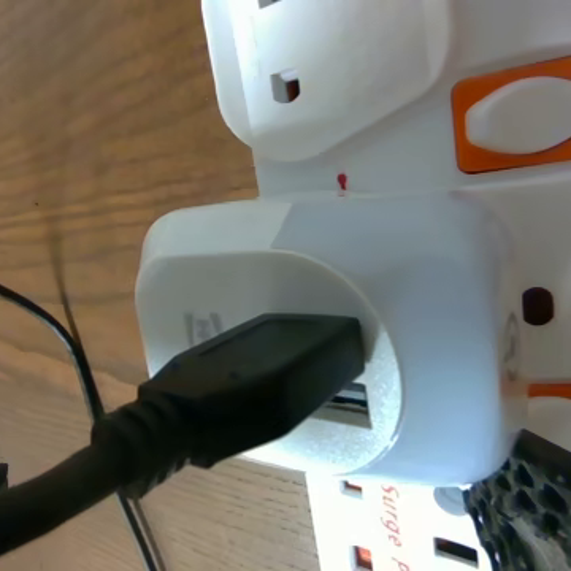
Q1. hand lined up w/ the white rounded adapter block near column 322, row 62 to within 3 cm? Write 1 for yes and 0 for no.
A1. 0

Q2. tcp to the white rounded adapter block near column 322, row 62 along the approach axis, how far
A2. 3.2 cm

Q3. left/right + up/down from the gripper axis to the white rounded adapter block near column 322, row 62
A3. right by 2.0 cm, up by 6.9 cm

